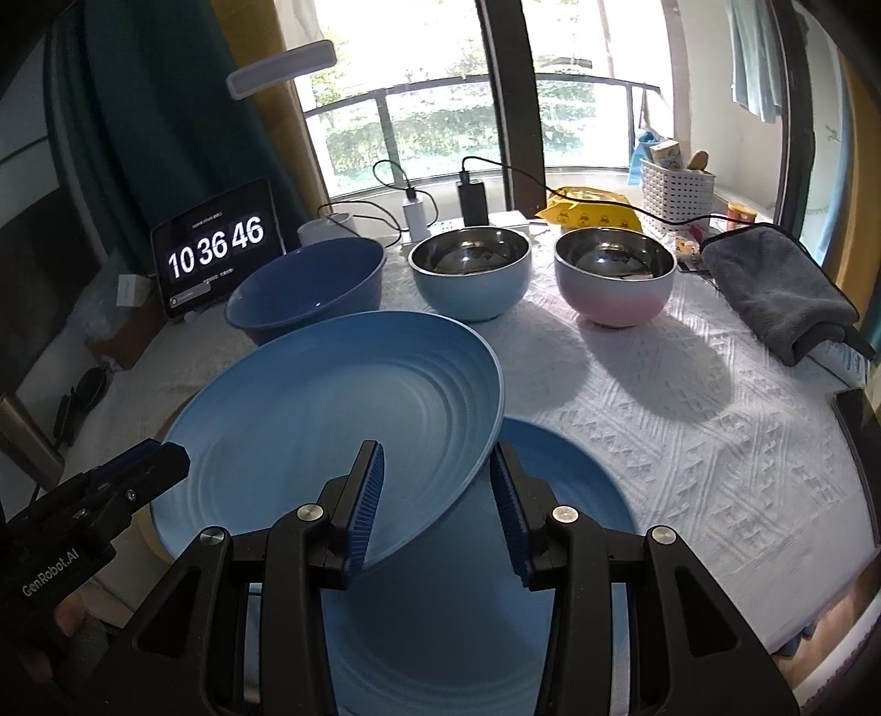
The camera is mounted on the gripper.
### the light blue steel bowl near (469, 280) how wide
Roughly 10.4cm

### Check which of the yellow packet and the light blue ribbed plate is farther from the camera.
The yellow packet

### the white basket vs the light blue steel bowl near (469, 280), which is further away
The white basket

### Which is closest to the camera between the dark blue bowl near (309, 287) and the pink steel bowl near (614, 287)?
The pink steel bowl

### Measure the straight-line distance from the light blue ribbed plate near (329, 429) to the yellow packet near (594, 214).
Roughly 40.3cm

